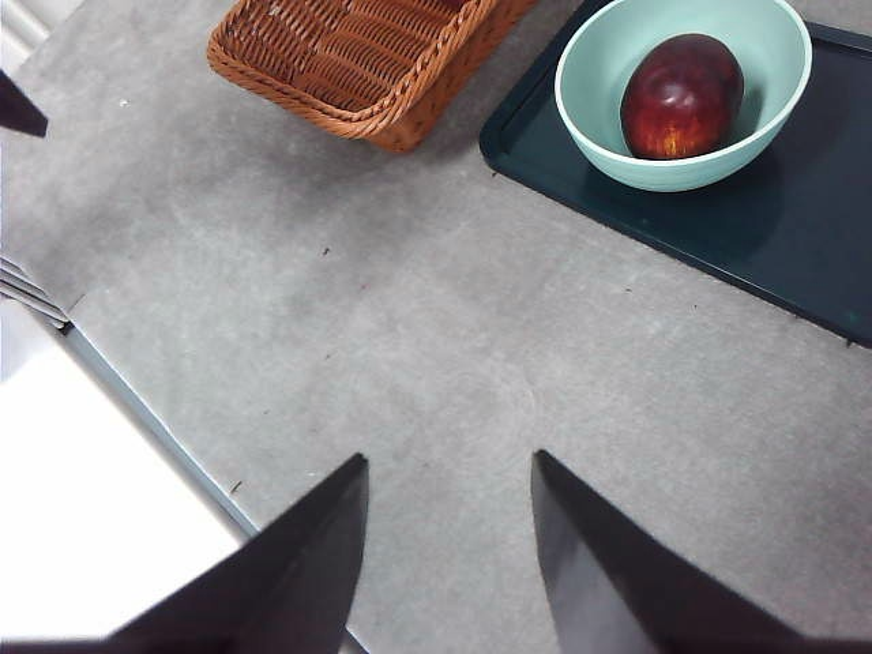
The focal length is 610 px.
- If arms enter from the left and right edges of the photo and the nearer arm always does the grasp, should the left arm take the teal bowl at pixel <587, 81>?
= no
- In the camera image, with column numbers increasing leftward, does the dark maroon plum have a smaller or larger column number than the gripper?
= smaller
